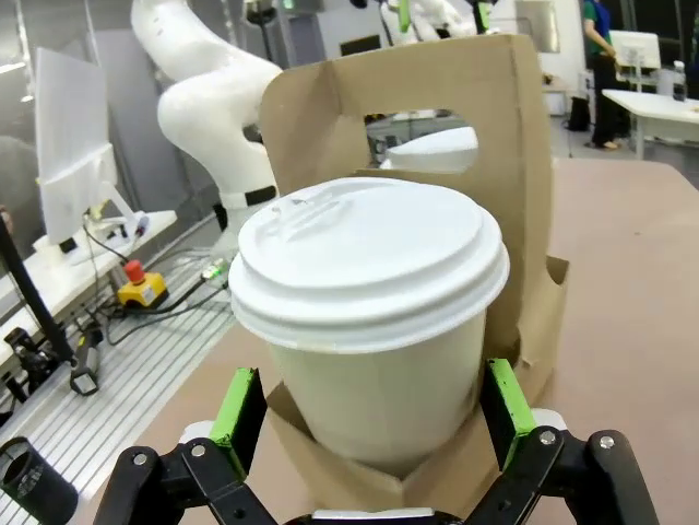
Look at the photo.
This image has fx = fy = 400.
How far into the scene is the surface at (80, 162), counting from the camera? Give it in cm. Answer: The surface at (80, 162) sits about 73.1 cm away.
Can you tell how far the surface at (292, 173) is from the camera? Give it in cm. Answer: Its depth is about 16.7 cm.
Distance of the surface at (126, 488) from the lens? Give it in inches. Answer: 2.9 in, roughly.
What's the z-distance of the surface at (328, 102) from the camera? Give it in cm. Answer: I'd estimate 16.7 cm.
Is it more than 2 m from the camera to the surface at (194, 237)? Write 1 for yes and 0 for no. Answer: 1
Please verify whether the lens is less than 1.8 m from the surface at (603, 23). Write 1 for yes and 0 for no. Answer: 0
